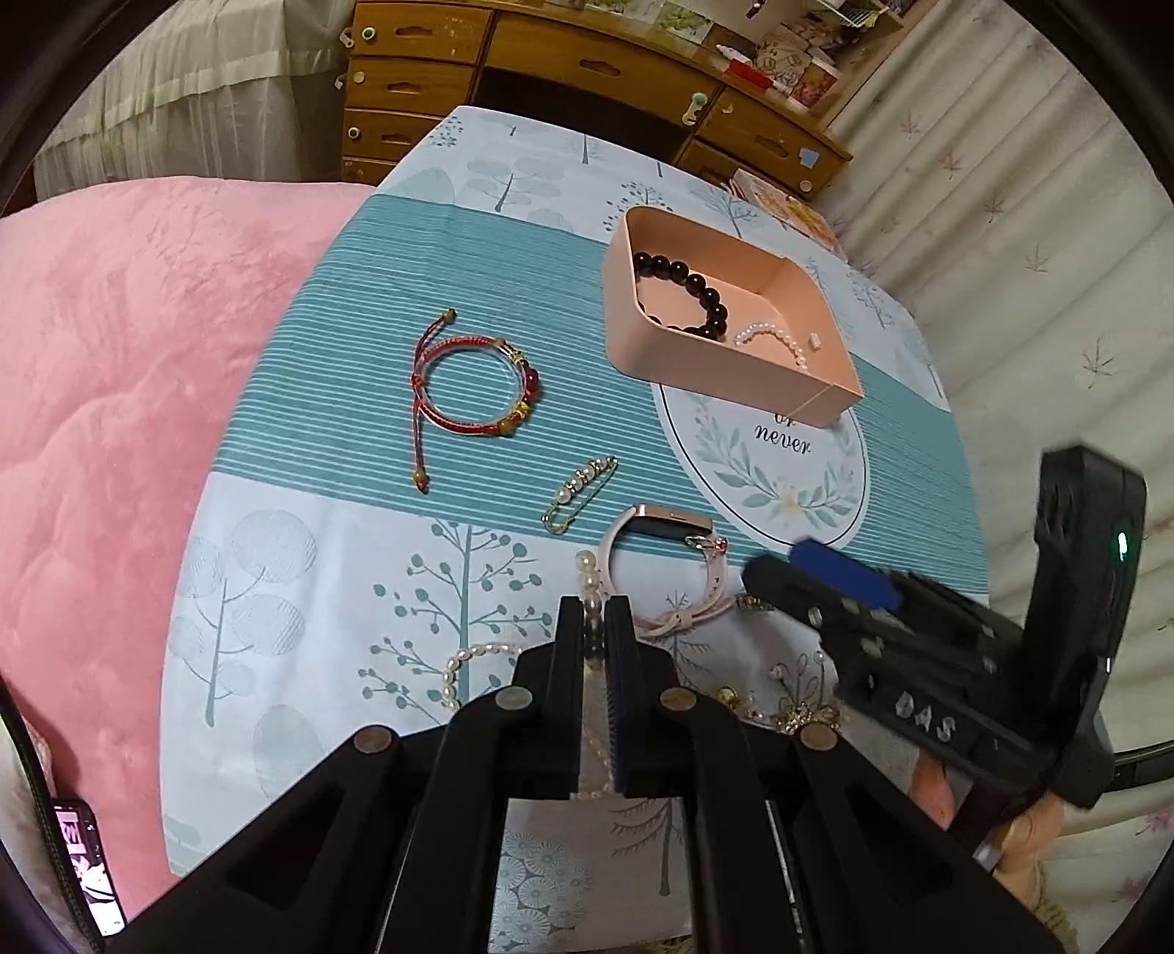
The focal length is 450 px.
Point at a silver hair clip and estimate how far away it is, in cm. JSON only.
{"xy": [596, 472], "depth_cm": 22.6}
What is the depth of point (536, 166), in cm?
31.7
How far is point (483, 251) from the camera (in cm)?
26.0
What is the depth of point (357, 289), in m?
0.22
